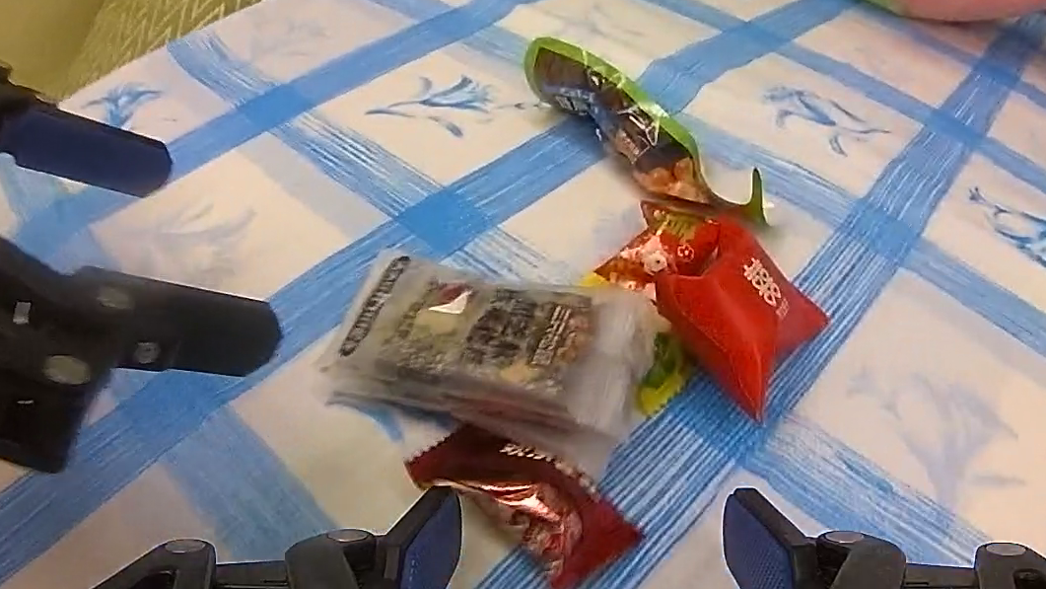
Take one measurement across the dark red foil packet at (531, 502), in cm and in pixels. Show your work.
True size ≈ 4.9 cm
Edges: (447, 436), (608, 564)
Size in pixels = √((608 − 447)² + (564 − 436)²) = 206 px
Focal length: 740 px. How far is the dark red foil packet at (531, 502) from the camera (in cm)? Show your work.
Depth = focal length × true size ÷ size in pixels = 740 × 4.9 ÷ 206 = 17.6 cm
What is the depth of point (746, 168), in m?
0.28
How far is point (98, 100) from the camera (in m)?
0.29
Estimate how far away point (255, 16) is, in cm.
34.7
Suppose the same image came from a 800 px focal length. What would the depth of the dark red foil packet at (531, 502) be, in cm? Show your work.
Depth = focal length × true size ÷ size in pixels = 800 × 4.9 ÷ 206 = 19.0 cm
